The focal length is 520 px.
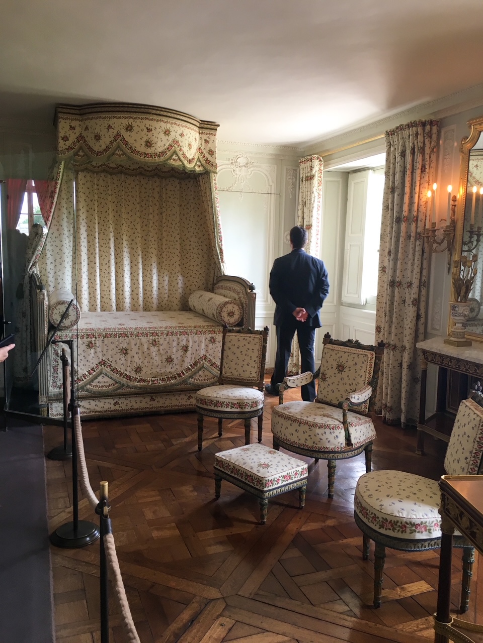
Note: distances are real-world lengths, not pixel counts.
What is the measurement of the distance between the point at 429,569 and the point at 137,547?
139 centimetres

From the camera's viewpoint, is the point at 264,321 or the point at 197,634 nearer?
the point at 197,634

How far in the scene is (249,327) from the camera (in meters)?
4.73

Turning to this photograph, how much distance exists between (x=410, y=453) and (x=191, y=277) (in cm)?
302

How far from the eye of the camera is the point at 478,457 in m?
2.00

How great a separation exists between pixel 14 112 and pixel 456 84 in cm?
378

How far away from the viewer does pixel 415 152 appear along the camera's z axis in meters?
4.30

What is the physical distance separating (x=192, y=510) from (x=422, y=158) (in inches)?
128

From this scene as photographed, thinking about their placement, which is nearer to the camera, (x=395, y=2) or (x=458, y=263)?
(x=395, y=2)

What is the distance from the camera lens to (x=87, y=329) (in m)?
4.39

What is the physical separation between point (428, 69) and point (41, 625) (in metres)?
3.72

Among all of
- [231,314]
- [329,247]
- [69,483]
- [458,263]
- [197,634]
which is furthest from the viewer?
[329,247]

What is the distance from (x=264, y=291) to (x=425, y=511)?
4324 millimetres

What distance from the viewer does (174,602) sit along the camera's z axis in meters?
2.12

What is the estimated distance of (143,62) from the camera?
11.2 feet

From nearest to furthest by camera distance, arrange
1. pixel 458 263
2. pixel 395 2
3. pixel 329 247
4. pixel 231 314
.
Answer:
pixel 395 2, pixel 458 263, pixel 231 314, pixel 329 247

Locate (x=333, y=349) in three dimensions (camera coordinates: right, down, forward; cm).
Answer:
(62, 19, 350)

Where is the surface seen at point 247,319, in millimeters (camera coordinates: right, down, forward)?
(54, -16, 4883)

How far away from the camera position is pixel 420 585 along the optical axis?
2.31m

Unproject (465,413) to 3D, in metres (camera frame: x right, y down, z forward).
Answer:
(0.93, 0.38, 2.18)

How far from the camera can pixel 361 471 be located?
3.54 m

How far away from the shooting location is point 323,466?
3.63 meters

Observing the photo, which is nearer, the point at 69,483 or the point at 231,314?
the point at 69,483
